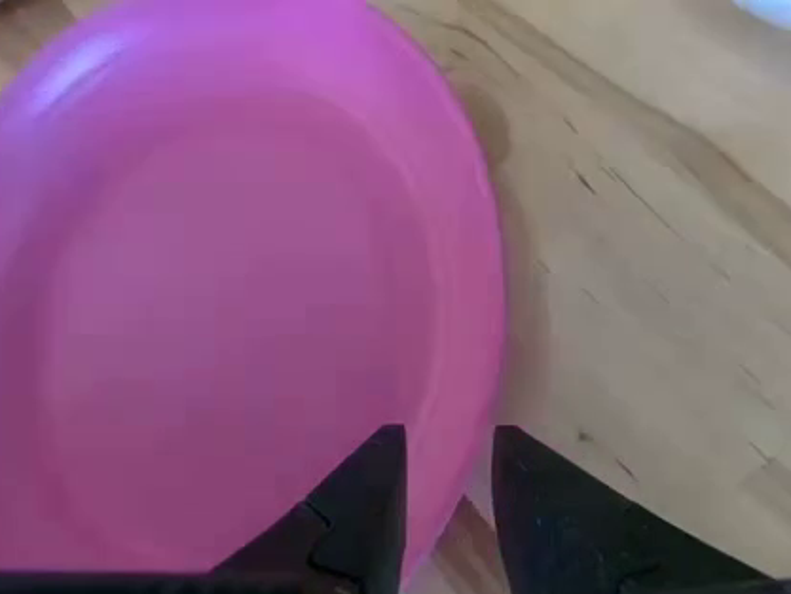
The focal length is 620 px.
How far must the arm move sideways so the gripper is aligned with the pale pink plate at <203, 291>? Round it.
Left 7 centimetres.
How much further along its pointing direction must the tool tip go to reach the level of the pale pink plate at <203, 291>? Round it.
8 centimetres.
